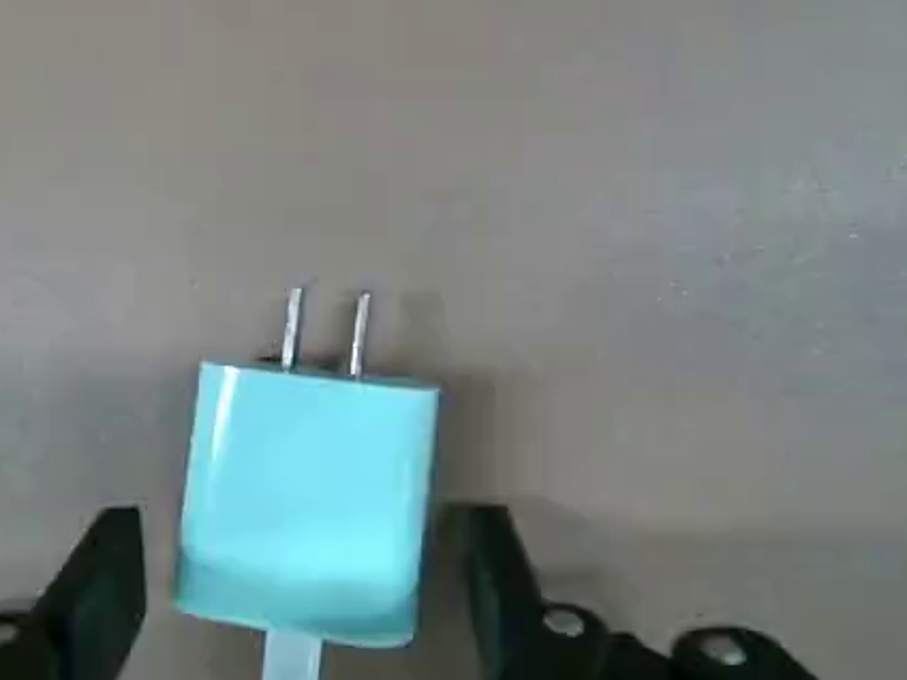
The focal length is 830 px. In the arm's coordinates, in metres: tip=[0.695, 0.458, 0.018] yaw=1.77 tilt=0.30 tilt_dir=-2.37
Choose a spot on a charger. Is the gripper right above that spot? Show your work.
Charger: pixel (306, 507)
Going straight down, the gripper lands at: (310, 531)
Offset right in the picture ≈ 0.004 m
Offset up in the picture ≈ 0.007 m
Picture right, in the arm's axes = (cos(yaw), sin(yaw)) = (cos(1.77), sin(1.77)) = (-0.198, 0.980)
Picture up, in the arm's axes = (-sin(yaw), cos(yaw)) = (-0.980, -0.198)
Move = offset right × picture right + offset up × picture up = 0.004 × (-0.198, 0.980) + 0.007 × (-0.980, -0.198) = (-0.008, 0.003) m
New position = tip + move = (0.695, 0.458) + (-0.008, 0.003) = (0.687, 0.461) m
Distance to move = √((-0.008)² + 0.003²) = 0.009 m
Lined up (within 0.02 m)? 0.009 < 0.02, so yes
